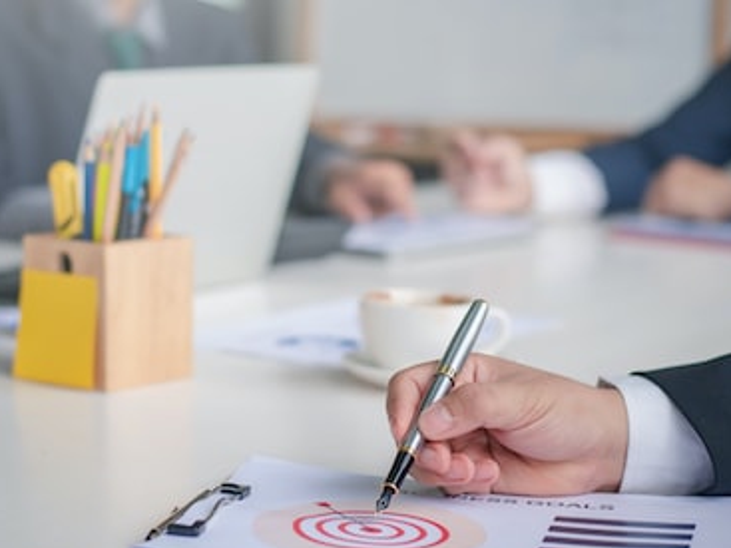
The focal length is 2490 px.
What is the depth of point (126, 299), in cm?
145.4
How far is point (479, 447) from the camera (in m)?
1.245
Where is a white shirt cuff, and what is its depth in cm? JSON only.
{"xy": [660, 443], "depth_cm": 124.9}
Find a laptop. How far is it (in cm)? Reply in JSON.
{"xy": [210, 172], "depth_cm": 171.8}
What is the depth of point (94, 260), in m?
1.443
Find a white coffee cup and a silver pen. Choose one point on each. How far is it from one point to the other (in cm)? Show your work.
White coffee cup: at (421, 325), depth ≈ 146.9 cm
Silver pen: at (433, 395), depth ≈ 122.3 cm
Gap in the image plane ≈ 3.7 cm
Depth gap = 146.9 - 122.3 = 24.6 cm
Straight-line distance = sqrt(gap in the image plane^2 + depth gap^2) = sqrt(3.7^2 + 24.6^2) = 24.9 cm
